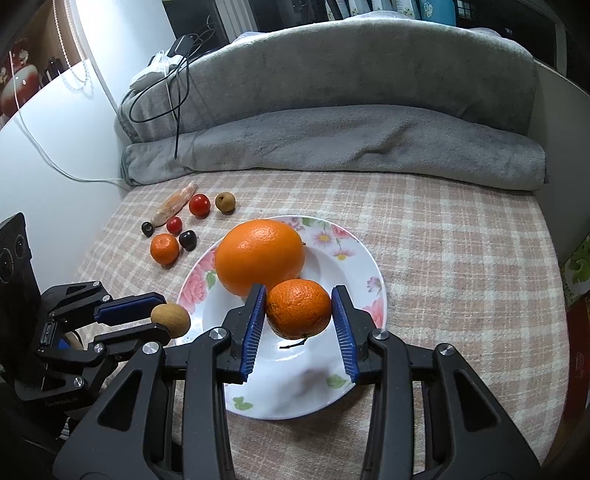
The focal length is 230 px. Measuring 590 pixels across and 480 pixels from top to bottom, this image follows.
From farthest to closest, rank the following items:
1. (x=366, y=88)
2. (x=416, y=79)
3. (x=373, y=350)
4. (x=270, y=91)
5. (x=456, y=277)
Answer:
(x=270, y=91) > (x=366, y=88) > (x=416, y=79) > (x=456, y=277) > (x=373, y=350)

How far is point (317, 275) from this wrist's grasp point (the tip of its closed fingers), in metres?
0.071

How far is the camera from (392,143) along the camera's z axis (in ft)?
0.825

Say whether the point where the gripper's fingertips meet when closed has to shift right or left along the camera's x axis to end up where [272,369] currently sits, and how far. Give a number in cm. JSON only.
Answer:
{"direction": "left", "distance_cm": 2.0}

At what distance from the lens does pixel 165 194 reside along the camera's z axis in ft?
1.257

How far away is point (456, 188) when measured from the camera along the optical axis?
23.1cm

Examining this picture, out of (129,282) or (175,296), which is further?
(129,282)

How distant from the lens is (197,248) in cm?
27.1

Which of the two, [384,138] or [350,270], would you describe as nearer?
[350,270]

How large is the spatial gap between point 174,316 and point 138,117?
503mm

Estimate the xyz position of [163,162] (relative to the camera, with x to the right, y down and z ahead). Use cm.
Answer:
(-28.1, -15.0, 40.5)

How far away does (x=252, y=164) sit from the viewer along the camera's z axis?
338 mm

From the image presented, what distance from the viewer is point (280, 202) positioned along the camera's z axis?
0.287m

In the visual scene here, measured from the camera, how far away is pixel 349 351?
76mm

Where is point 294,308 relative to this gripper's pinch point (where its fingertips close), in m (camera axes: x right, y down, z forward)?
(-0.002, 0.000, -0.024)

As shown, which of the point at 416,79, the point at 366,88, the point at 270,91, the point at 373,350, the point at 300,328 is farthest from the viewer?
the point at 270,91

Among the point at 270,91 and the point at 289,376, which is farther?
the point at 270,91

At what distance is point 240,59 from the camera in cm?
25.1

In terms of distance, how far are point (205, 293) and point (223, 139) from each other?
9.68 inches

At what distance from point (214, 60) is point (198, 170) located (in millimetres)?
205

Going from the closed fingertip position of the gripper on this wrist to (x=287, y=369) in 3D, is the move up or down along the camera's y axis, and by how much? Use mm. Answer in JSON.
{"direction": "down", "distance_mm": 67}

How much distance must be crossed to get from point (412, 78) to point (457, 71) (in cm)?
6.5

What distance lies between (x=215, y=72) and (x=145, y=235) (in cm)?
28.6

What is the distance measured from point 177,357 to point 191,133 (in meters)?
0.407

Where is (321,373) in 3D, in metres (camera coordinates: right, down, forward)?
(0.017, 0.096, 0.134)

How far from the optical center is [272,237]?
16.8 centimetres

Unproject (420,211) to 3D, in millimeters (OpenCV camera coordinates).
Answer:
(137, -24, 225)
